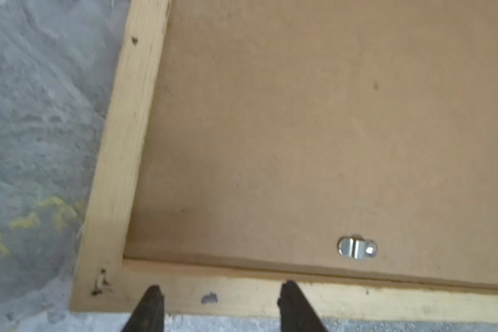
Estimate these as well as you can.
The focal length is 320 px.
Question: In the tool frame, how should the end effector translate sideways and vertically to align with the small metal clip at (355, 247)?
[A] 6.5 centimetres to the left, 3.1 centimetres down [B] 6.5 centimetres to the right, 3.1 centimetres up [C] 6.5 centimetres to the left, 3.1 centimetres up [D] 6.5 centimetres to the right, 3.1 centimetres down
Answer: D

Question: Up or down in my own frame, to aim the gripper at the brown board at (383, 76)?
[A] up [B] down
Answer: A

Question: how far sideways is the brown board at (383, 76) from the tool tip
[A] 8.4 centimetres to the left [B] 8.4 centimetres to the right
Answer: B

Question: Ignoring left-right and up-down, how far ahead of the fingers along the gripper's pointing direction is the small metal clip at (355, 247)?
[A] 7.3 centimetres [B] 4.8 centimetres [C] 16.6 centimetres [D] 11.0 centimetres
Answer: B

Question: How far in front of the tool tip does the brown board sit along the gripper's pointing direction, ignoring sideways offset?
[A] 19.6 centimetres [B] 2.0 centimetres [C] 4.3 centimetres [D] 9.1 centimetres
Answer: D

